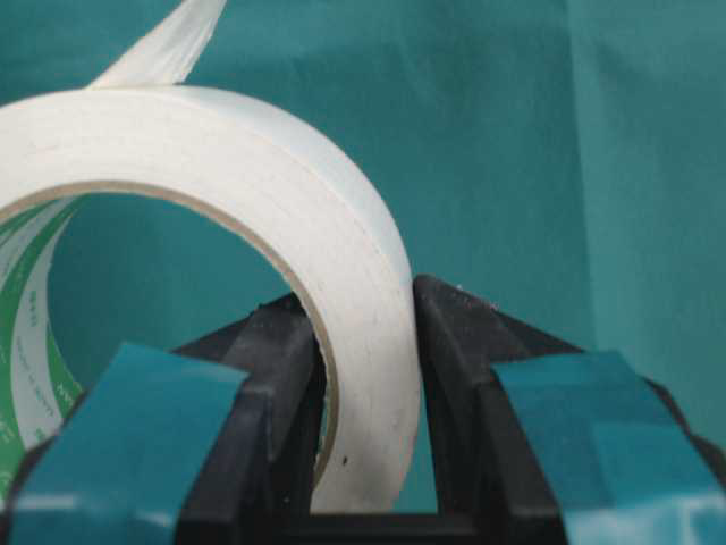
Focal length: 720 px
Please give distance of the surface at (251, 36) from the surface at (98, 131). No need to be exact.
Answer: Roughly 0.21 metres.
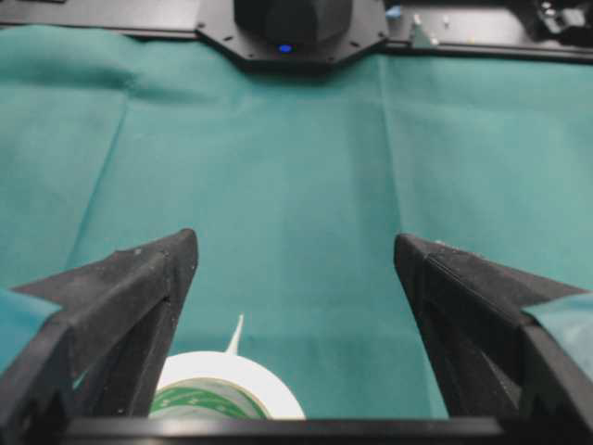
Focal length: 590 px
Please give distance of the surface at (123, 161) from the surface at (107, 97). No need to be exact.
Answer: Roughly 0.09 metres.
